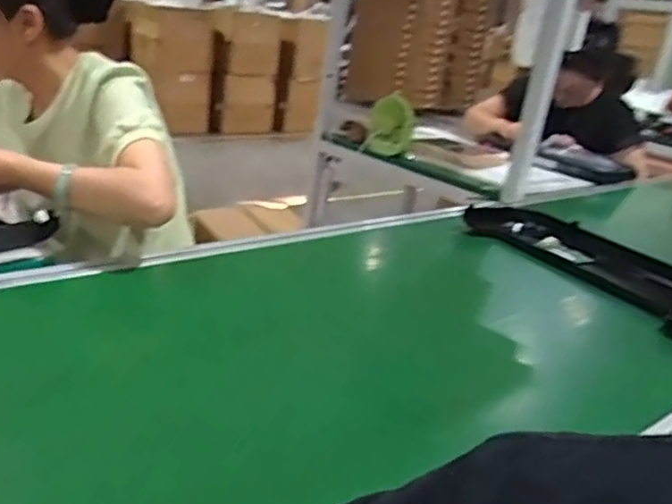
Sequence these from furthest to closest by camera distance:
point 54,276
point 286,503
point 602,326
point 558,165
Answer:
point 558,165
point 602,326
point 54,276
point 286,503

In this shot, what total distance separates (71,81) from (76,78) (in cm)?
1.1

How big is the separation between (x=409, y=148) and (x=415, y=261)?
1042mm

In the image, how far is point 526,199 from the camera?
179.1cm

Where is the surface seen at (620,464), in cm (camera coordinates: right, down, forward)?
(8.3, 6.2, 20.1)

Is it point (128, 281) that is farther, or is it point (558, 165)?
point (558, 165)

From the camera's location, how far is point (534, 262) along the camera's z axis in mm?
1232

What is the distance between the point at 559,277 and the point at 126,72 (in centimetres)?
81.5

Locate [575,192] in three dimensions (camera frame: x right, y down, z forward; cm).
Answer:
(66.4, -16.6, 188.9)

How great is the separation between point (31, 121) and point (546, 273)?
0.947 m

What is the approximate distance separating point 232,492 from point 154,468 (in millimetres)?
103

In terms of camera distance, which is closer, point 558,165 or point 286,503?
point 286,503

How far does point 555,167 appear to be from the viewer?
6.758 ft

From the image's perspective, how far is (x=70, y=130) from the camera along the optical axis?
0.994 m

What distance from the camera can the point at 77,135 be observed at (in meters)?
0.985

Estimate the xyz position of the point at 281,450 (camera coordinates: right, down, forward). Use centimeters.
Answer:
(-6.9, 24.6, 79.7)

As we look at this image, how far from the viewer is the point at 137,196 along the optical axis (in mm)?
870

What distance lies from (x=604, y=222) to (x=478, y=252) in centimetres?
90.7

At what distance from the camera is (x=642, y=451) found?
0.666ft

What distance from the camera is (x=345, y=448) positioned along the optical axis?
30.61 inches

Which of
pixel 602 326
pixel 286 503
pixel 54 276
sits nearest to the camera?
pixel 286 503

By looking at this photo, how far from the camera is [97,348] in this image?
82.0cm

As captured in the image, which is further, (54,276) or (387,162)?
(387,162)
